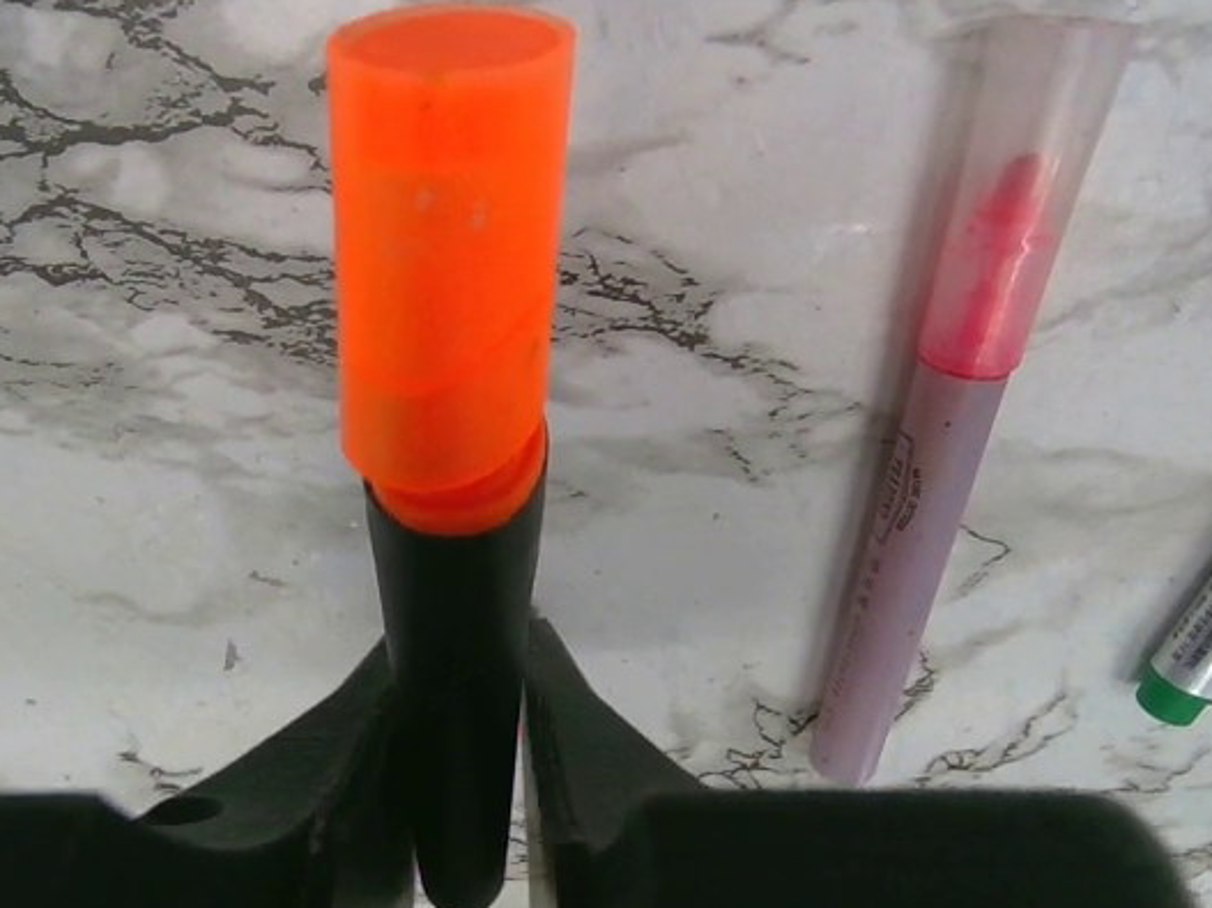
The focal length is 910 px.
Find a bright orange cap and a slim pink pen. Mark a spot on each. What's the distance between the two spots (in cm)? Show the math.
Bright orange cap: at (451, 93), depth ~ 5.2 cm
Slim pink pen: at (1049, 77), depth ~ 10.1 cm
Offset in the image plane ~ 6.9 cm
Depth offset = 10.1 - 5.2 = 4.9 cm
Total distance = sqrt(offset in the image plane**2 + depth offset**2) = sqrt(6.9**2 + 4.9**2) = 8.5 cm
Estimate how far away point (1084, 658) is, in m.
0.149
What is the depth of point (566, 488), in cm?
13.5
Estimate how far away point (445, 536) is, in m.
0.073
